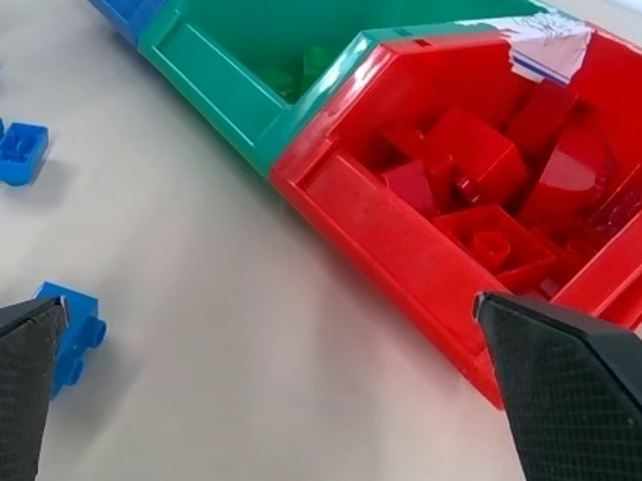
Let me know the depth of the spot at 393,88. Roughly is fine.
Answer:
About 230 millimeters
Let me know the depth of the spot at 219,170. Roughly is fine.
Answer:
About 269 millimeters
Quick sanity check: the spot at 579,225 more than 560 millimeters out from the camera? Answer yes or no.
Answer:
No
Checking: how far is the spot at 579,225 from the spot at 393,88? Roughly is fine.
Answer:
About 93 millimeters
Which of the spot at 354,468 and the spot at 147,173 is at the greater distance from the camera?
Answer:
The spot at 147,173
